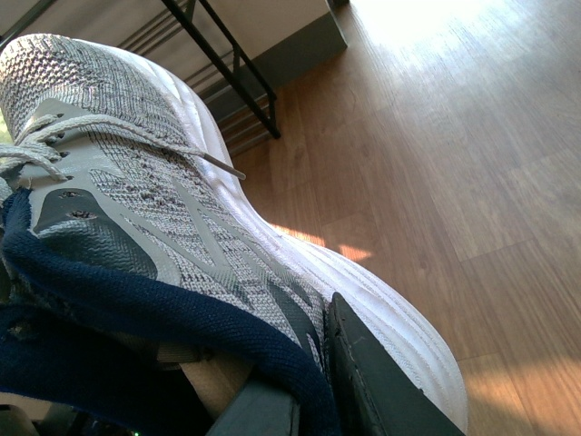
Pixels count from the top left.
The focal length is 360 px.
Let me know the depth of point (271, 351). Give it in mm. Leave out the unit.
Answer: 63
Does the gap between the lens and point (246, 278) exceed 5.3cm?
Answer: yes
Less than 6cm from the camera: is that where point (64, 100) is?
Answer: no
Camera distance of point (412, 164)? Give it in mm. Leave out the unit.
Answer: 684
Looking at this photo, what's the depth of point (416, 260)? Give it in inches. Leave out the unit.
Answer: 23.7
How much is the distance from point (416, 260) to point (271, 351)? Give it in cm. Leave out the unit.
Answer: 58.1
